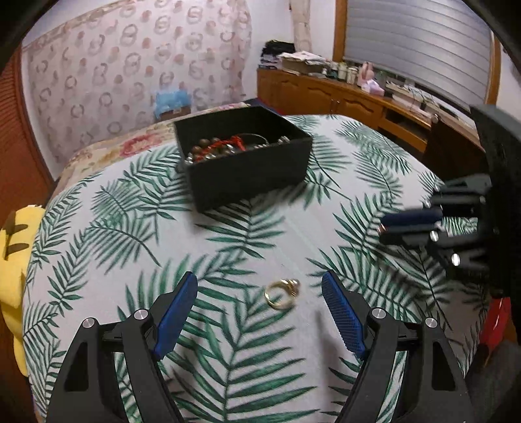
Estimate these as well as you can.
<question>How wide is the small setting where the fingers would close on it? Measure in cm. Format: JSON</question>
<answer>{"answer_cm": 2.6}</answer>
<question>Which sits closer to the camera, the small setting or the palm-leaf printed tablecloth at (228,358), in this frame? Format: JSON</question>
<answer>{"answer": "palm-leaf printed tablecloth"}</answer>
